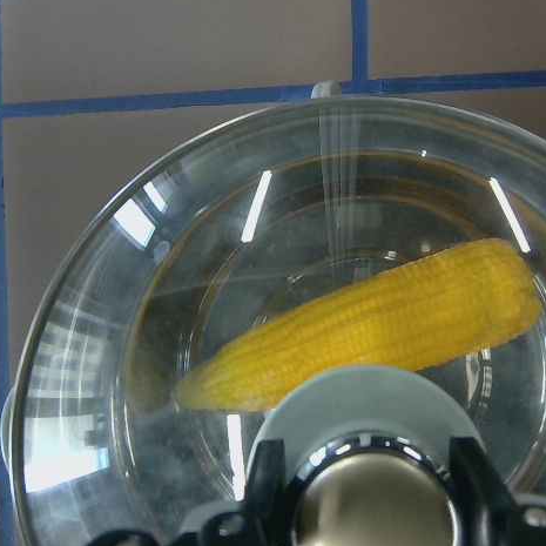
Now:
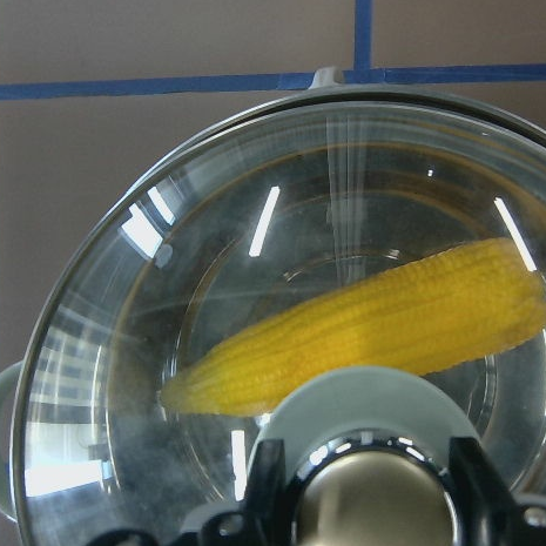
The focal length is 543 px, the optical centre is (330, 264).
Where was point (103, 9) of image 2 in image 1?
[112, 29]
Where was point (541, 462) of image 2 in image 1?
[538, 450]
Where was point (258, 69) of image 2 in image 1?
[260, 83]
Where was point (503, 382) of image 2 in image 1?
[497, 374]
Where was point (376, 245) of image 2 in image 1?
[374, 248]
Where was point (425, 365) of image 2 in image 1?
[422, 360]
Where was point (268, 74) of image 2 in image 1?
[269, 87]
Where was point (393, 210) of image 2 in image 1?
[389, 217]
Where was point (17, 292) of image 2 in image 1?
[35, 300]
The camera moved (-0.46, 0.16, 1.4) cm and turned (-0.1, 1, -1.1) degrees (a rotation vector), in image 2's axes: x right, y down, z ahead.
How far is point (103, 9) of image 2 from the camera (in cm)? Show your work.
In image 1: (112, 29)
Lens distortion: small
Without the rotation = (112, 29) rotated by (0.1, -1, 1.1) degrees = (105, 22)
Disparity in y = 22 − 9 = 13 px
Pixels from centre = 22 − 264 = -242 px
Depth = (focal length × move down − pixels from centre × move ahead) ÷ disparity = (543 × 0.16 − (-242) × 1.4) ÷ 13 = (86.88 − (-338.8)) ÷ 13 = 425.68 ÷ 13 = 32.7 cm
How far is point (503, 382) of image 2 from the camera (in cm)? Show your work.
In image 1: (497, 374)
Lens distortion: small
Without the rotation = (497, 374) rotated by (0.1, -1, 1.1) degrees = (485, 376)
Disparity in x = 485 − 503 = -18 px
Pixels from centre = 485 − 330 = 155 px
Depth = (focal length × move right − pixels from centre × move ahead) ÷ disparity = (543 × (-0.46) − 155 × 1.4) ÷ (-18) = (-249.78 − 217) ÷ (-18) = -466.78 ÷ (-18) = 25.9 cm
